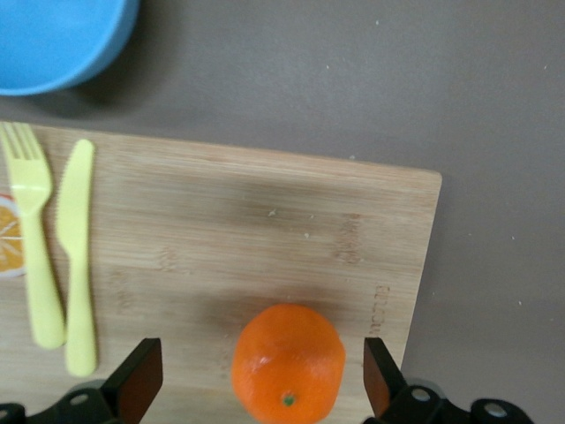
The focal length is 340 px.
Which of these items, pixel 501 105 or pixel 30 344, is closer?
pixel 501 105

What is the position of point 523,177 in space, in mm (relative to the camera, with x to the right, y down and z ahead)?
(168, -27, 239)

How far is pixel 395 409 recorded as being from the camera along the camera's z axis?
0.097m

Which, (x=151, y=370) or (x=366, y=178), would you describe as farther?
(x=366, y=178)

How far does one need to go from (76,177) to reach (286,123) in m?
0.142

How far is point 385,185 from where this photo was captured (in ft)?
0.750

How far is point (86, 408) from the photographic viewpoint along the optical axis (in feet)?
0.324

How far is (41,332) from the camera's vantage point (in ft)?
0.795

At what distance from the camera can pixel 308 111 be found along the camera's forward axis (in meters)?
0.227

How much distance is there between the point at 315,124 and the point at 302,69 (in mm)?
36

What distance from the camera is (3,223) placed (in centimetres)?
22.5

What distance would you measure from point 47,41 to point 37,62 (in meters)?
0.015

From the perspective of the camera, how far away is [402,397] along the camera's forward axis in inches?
4.08

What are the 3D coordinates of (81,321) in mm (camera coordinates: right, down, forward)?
(-146, 76, 243)

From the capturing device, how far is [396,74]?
0.732 ft

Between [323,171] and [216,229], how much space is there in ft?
0.268

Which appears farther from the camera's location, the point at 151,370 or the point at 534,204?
the point at 534,204

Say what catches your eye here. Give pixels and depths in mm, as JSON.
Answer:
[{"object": "pale yellow plastic fork", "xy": [30, 243], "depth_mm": 226}]
